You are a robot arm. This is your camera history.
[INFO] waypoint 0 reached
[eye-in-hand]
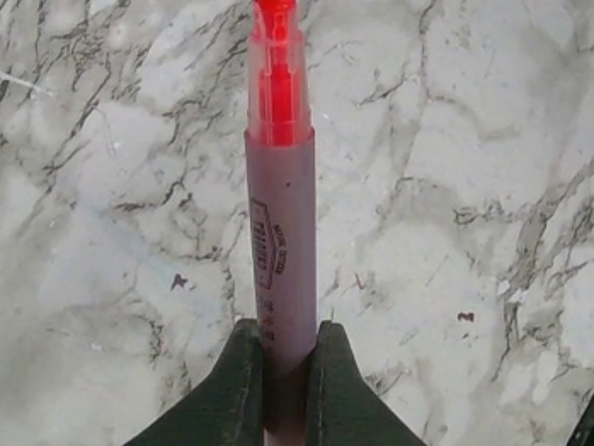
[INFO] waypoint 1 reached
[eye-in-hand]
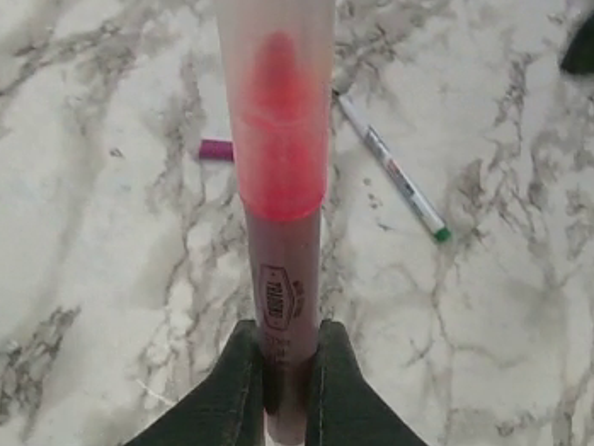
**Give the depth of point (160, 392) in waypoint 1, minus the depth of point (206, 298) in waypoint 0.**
93 mm

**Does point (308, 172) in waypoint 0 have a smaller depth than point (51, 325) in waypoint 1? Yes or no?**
yes

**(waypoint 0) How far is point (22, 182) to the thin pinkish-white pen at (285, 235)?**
around 161 mm

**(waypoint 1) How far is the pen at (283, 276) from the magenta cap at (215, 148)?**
around 331 mm

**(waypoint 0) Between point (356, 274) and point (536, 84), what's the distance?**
around 141 mm

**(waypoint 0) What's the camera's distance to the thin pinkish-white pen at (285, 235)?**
around 109 mm

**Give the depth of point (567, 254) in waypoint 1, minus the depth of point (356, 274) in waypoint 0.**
197 mm

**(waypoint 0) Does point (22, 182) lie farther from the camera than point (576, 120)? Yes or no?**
no

